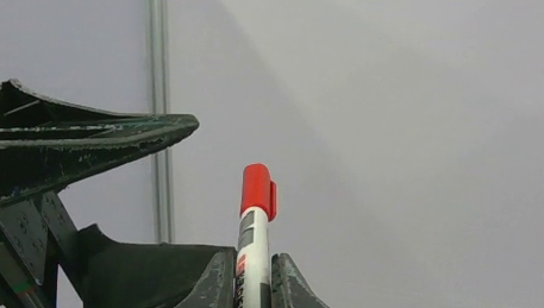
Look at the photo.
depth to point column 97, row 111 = 9 inches
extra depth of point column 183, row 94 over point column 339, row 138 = 7 inches
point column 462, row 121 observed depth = 30 inches
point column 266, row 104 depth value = 36 inches
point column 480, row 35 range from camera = 29 inches
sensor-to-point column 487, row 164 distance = 29 inches
